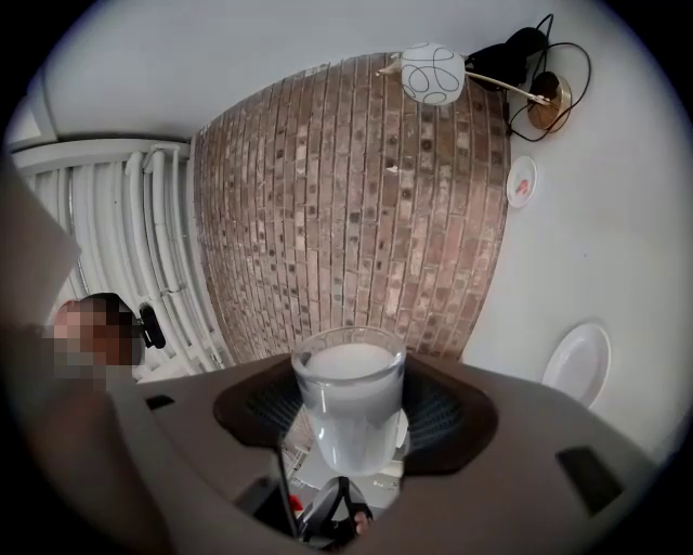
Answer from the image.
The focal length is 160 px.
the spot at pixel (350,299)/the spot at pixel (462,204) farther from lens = the spot at pixel (350,299)
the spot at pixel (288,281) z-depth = 75.7 cm
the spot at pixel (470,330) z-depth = 53.9 cm
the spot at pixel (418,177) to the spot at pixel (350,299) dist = 51.3 cm
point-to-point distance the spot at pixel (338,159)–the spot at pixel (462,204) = 44.4 cm
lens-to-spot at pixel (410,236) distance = 51.8 cm
